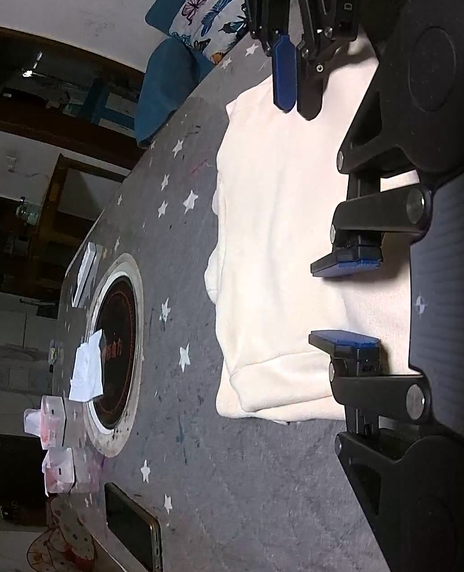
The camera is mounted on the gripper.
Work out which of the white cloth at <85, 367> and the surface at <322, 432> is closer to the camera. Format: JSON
{"answer": "surface at <322, 432>"}

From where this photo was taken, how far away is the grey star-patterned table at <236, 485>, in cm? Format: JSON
{"answer_cm": 20.9}

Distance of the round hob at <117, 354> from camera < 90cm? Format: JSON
{"answer": true}

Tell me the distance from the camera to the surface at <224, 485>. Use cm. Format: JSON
{"answer_cm": 22.0}

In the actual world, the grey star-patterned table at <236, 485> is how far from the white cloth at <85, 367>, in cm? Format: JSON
{"answer_cm": 45.5}

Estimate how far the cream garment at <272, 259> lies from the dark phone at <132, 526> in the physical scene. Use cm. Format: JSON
{"answer_cm": 34.8}

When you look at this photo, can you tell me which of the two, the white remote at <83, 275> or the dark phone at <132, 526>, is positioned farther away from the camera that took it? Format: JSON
{"answer": "white remote"}

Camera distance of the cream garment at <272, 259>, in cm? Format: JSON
{"answer_cm": 20.6}

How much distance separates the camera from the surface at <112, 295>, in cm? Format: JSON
{"answer_cm": 52.7}

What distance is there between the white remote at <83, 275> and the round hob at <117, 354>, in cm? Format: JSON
{"answer_cm": 30.8}

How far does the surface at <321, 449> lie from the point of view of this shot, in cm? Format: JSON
{"answer_cm": 16.5}

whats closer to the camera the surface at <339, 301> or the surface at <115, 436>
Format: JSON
{"answer": "surface at <339, 301>"}

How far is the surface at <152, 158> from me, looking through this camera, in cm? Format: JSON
{"answer_cm": 51.1}

